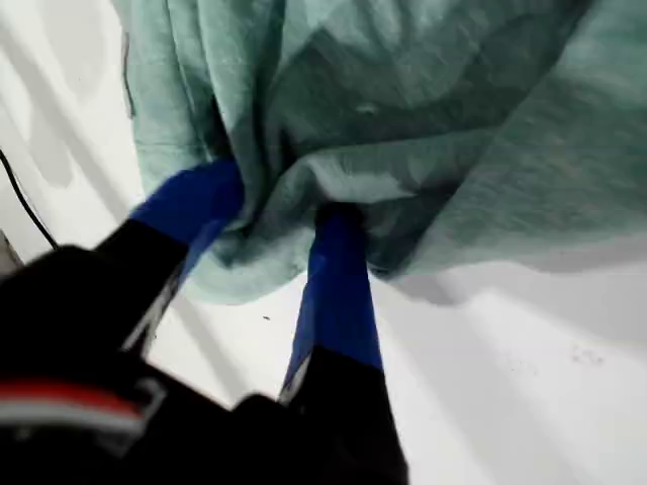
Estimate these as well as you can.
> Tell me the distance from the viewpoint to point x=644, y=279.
9.3 cm
